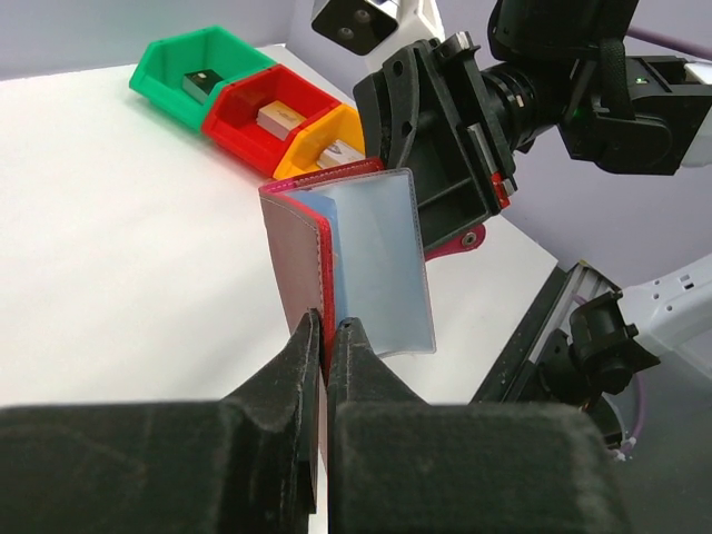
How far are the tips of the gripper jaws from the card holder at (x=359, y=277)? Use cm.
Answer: 2.7cm
